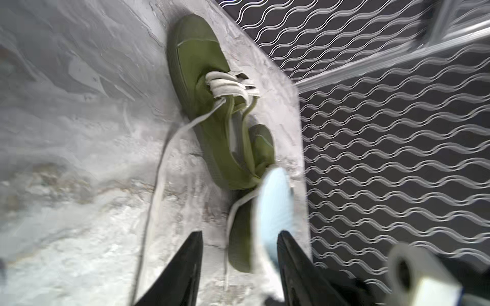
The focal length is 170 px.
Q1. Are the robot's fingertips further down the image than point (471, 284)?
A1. No

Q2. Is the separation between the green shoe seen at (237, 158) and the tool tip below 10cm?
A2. No

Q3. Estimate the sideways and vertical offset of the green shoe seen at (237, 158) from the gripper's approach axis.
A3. Left 0.6cm, down 5.3cm

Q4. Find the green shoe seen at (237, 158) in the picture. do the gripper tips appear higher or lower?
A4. Lower

